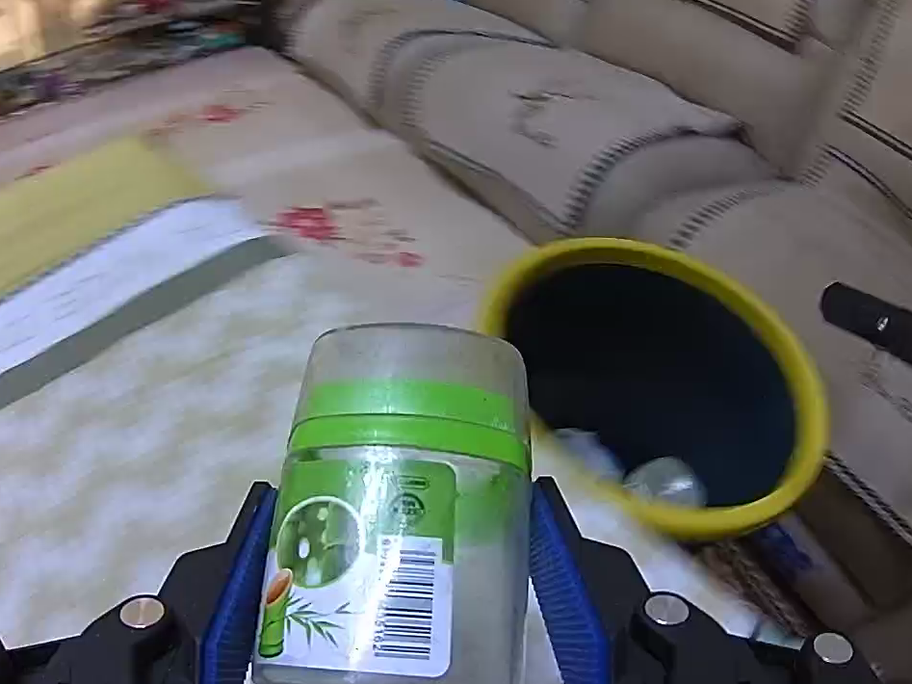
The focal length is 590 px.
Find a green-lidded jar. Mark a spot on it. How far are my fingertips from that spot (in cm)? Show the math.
Where the fingertips would meet: pixel (393, 509), depth ≈ 13.1 cm
Green-lidded jar: pixel (397, 565), depth ≈ 8.4 cm
Forward = object depth − fingertip depth = 8.4 − 13.1 = -4.7 cm
Right of the fingertips ≈ 0.1 cm
Down from the fingertips ≈ -0.4 cm
Straight-line distance = √(forward² + right² + down²) = √((-4.7)² + 0.1² + (-0.4)²) = 4.7 cm
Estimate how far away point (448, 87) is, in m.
1.219
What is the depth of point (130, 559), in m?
0.179
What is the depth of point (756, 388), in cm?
36.9
